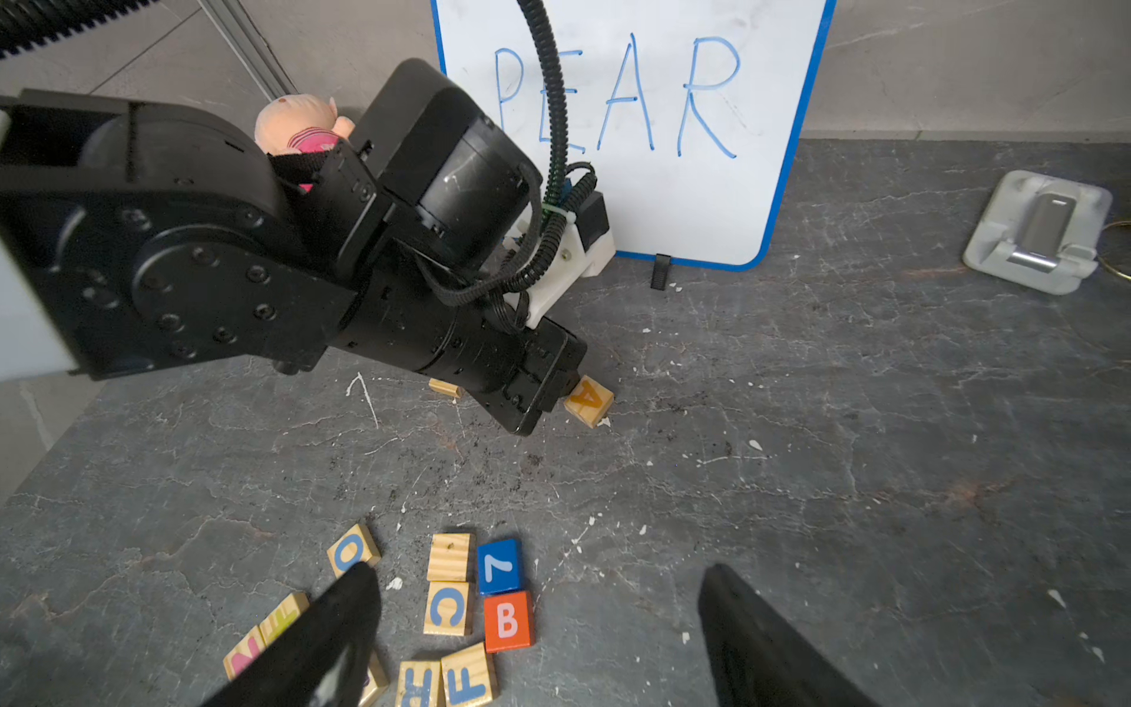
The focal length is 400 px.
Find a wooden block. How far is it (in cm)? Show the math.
Pixel: (469, 666)
Opposite edges: (444, 680), (494, 672)
Apparent span = sqrt((494 - 444)**2 + (680 - 672)**2) = 51 px
True span ~ 3.2 cm
Depth = focal length * true span / apparent span = 400 * 3.2 / 51 = 25.1 cm
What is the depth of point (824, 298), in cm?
33.7
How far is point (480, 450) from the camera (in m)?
0.337
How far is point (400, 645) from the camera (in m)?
0.279
